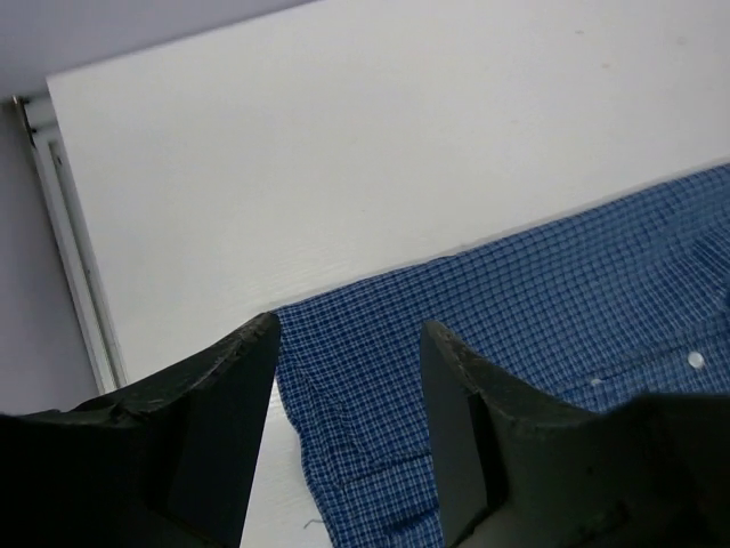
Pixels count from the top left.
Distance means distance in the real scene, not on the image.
Point (x=314, y=120) lies at a distance from point (x=308, y=62) of about 0.058 meters.
The camera depth at point (x=334, y=82) is 0.409 meters.
Seen from the camera, point (x=232, y=31) lies at a depth of 0.415 meters.
Point (x=104, y=338) has a depth from the camera of 0.375 meters.
Point (x=290, y=353) is at a depth of 0.364 meters.
